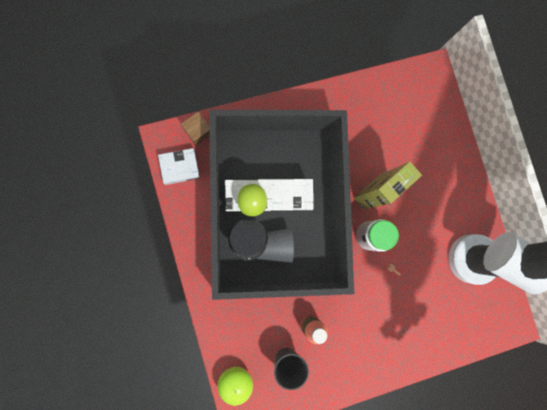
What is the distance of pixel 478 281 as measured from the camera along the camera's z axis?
976 millimetres

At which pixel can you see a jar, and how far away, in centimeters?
(377, 235), 89.2 centimeters

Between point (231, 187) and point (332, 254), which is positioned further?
point (332, 254)

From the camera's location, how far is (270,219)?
97.5 cm

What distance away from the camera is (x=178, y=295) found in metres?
1.685

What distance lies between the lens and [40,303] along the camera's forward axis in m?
1.633

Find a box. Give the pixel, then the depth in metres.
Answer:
(388, 186), 0.825 metres

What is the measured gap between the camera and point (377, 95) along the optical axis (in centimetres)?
102.9

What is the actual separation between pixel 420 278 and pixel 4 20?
1.917 m

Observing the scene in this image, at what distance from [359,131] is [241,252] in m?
0.431

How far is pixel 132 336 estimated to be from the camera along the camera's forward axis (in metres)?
1.655

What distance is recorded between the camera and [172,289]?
1685mm

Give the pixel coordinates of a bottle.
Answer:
[314, 330]

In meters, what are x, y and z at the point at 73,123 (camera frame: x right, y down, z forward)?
(-0.842, -0.343, 1.704)

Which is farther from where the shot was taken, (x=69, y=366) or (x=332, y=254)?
(x=69, y=366)

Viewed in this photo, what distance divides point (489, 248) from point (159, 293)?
1.265 meters

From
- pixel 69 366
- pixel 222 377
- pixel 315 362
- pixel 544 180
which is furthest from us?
pixel 544 180

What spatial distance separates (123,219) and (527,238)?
1.428m

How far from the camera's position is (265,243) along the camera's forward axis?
865 mm

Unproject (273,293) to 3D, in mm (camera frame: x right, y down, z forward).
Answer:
(-1, 184, 845)
